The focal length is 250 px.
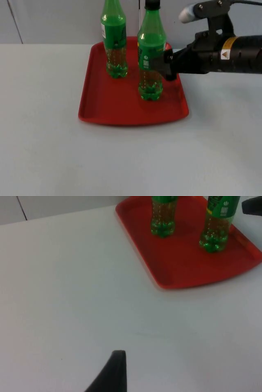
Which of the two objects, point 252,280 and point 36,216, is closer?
point 252,280

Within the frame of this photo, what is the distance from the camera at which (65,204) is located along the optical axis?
27.00 inches

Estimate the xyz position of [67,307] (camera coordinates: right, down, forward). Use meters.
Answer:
(-0.129, 0.017, 0.496)

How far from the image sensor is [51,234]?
2.130 feet

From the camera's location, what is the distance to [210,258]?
574mm

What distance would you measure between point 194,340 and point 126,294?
0.162 meters

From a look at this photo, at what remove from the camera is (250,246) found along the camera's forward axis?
588 mm

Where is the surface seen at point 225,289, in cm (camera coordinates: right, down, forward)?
(19.1, -1.9, 51.9)

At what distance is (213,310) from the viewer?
0.486m

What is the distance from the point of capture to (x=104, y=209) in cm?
72.0

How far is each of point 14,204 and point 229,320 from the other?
1.915 ft

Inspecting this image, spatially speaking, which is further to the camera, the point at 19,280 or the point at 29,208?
the point at 29,208

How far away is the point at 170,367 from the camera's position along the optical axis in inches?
16.22

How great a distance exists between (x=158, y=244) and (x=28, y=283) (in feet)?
1.024

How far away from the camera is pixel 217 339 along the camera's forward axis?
0.443 meters

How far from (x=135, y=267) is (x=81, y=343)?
0.215 m

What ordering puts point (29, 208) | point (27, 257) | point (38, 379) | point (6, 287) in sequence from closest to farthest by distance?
point (38, 379), point (6, 287), point (27, 257), point (29, 208)

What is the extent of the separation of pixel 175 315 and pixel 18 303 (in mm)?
311

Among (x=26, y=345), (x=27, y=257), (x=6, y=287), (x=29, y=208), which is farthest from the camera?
(x=29, y=208)

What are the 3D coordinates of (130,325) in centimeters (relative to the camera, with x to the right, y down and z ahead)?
(-0.3, 5.0, 46.6)

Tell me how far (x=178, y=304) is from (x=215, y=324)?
80 millimetres

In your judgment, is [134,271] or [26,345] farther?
[134,271]

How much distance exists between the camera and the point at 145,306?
49.4 centimetres
